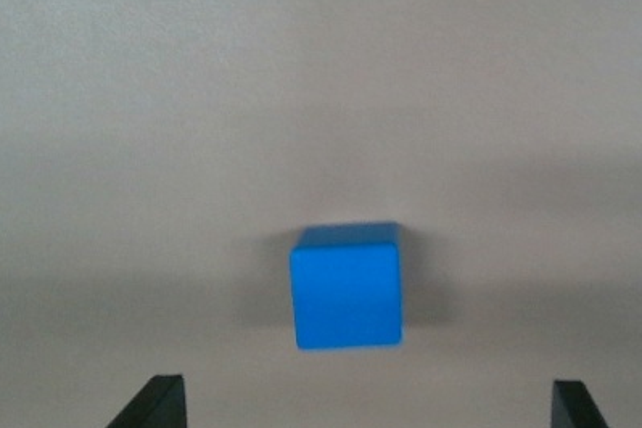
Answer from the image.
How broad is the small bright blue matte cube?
I'd say 4.9 centimetres.

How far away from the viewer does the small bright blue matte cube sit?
It's roughly 28.5 centimetres from the lens.

